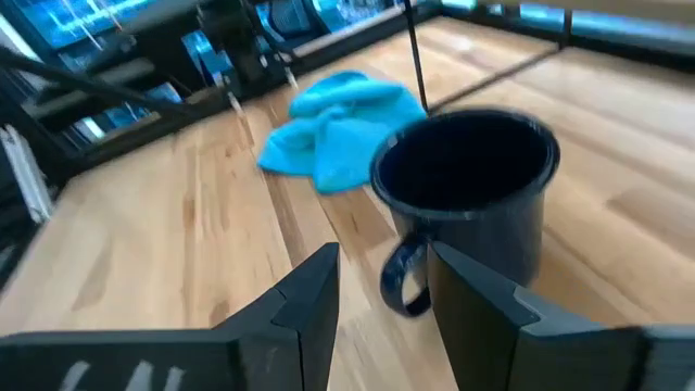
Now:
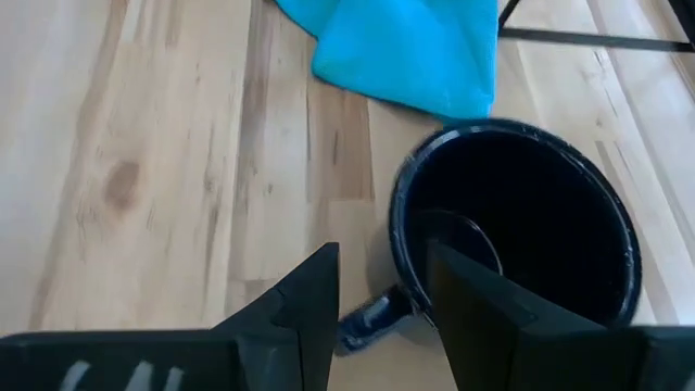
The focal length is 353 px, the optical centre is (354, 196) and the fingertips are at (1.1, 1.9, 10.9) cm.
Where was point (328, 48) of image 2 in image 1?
[322, 173]
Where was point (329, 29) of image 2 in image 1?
[317, 163]
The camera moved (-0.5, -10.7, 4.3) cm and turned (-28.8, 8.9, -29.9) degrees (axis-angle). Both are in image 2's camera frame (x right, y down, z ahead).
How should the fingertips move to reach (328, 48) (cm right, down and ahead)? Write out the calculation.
Same point in image 1: (322, 173)
Lens distortion: small
Without the rotation = (322, 173) rotated by (28.8, -8.9, 29.9) degrees = (328, -57)
Shift in y = -57 - 48 = -105 px
Pixels from centre = -57 - 196 = -253 px
Depth = (focal length × move down - pixels from centre × move ahead) / shift = (353 × (-10.7) - (-253) × 4.3) / (-105) = (-3777.1 - (-1087.9)) / (-105) = -2689.2 / (-105) = 25.6 cm
Right of the camera = (x - centre x) × depth / focal length = (328 - 354) × 25.6 / 353 = -1.9 cm
Down from the camera = (y - centre y) × depth / focal length = (48 - 196) × 25.6 / 353 = -10.7 cm
Offset = (right, down, depth) - fingertips = (-1.9, -10.7, 25.6) - (1.1, 1.9, 10.9) = (-3.0, -12.6, 14.7) cm
Is that point where the fingertips would close? no
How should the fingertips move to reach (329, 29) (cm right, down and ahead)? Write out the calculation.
Same point in image 1: (317, 163)
Lens distortion: small
Without the rotation = (317, 163) rotated by (28.8, -8.9, 29.9) degrees = (328, -74)
Shift in y = -74 - 29 = -103 px
Pixels from centre = -74 - 196 = -270 px
Depth = (focal length × move down - pixels from centre × move ahead) / shift = (353 × (-10.7) - (-270) × 4.3) / (-103) = (-3777.1 - (-1161)) / (-103) = -2616.1 / (-103) = 25.4 cm
Right of the camera = (x - centre x) × depth / focal length = (329 - 354) × 25.4 / 353 = -1.8 cm
Down from the camera = (y - centre y) × depth / focal length = (29 - 196) × 25.4 / 353 = -12.0 cm
Offset = (right, down, depth) - fingertips = (-1.8, -12.0, 25.4) - (1.1, 1.9, 10.9) = (-2.9, -13.9, 14.5) cm
Is that point where the fingertips would close? no
